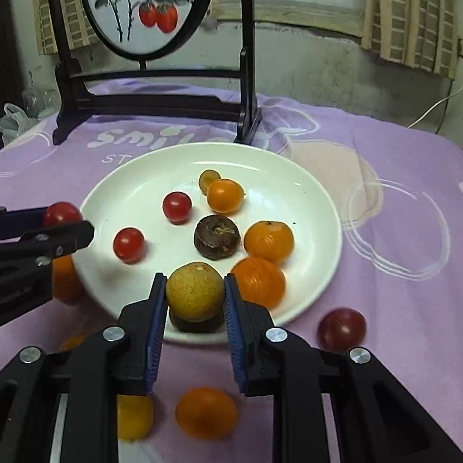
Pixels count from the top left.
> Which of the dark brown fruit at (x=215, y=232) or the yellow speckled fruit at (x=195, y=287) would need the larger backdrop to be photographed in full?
The dark brown fruit
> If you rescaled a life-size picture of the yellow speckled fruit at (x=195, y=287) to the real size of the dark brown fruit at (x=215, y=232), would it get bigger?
Yes
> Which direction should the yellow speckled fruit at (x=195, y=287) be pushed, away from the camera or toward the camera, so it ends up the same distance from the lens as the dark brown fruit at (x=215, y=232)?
Away from the camera
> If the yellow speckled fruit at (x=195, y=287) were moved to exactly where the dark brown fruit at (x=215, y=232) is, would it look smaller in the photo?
Yes
